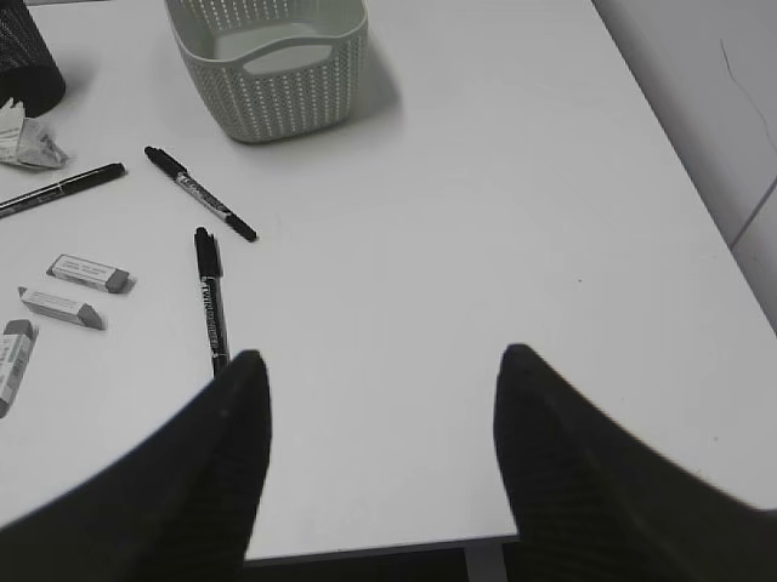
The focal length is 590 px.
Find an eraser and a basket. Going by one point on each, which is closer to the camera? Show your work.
Eraser: at (74, 269), depth ≈ 42.4 cm
Basket: at (273, 66), depth ≈ 48.9 cm
Depths: 42.4 < 48.9
Closer: eraser
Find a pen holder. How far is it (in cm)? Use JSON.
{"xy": [30, 78], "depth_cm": 52.8}
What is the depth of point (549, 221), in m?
0.455
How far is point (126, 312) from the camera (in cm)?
41.4
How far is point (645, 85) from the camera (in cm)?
57.2
